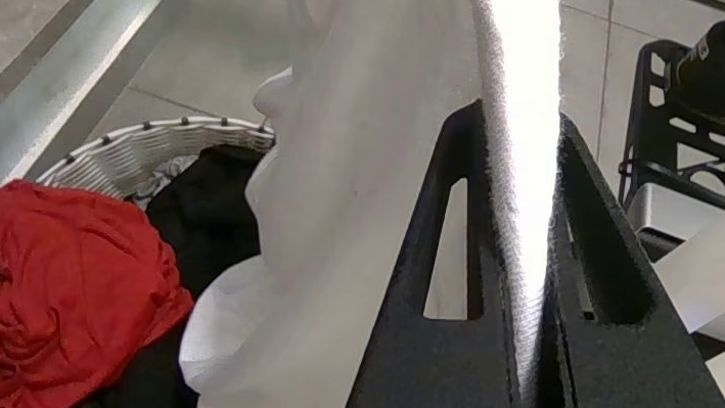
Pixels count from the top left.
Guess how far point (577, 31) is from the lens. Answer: about 138.3 centimeters
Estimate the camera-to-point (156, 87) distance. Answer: about 112.8 centimeters
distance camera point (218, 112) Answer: about 112.0 centimeters
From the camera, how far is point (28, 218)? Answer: about 60.3 centimeters
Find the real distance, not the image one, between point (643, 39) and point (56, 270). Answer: about 127.1 centimeters
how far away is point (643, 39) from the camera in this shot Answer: about 140.2 centimeters
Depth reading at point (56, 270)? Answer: about 59.3 centimeters
